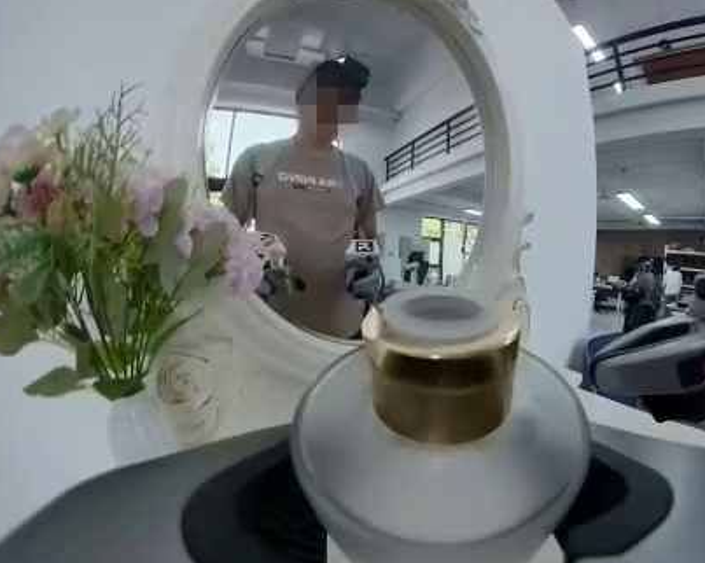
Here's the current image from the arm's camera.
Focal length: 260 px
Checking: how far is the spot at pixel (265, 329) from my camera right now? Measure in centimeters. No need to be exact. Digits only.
29
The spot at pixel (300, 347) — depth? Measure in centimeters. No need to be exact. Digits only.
31
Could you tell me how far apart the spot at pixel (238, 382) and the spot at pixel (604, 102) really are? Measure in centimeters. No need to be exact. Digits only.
348
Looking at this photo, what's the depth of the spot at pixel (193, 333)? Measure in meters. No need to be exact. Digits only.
0.27
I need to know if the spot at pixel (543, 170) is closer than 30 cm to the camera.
No
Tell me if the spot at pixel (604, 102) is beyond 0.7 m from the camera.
Yes
